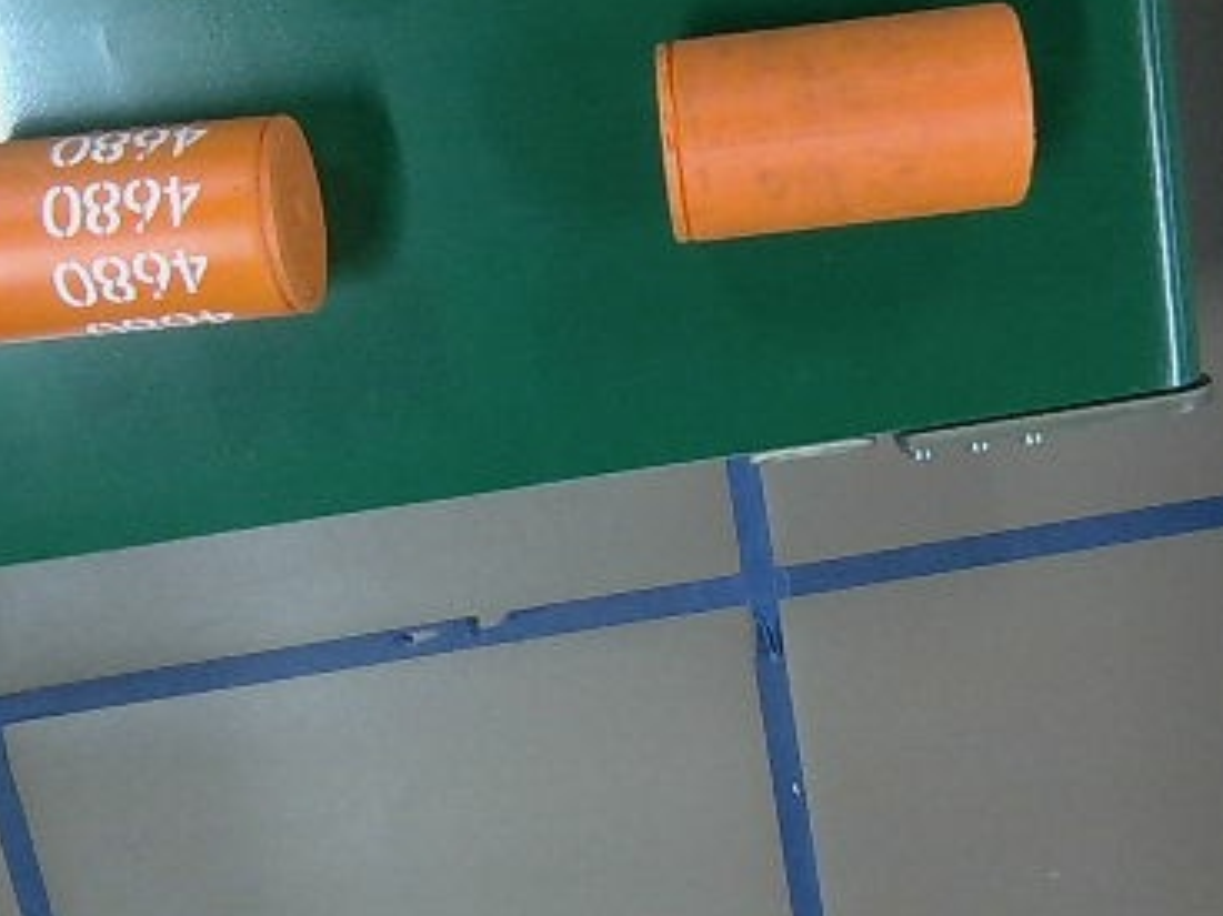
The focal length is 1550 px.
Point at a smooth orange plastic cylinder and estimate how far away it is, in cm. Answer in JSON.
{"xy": [868, 121], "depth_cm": 34.5}
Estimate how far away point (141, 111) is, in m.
0.373
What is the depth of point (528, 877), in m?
0.496
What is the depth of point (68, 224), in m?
0.347
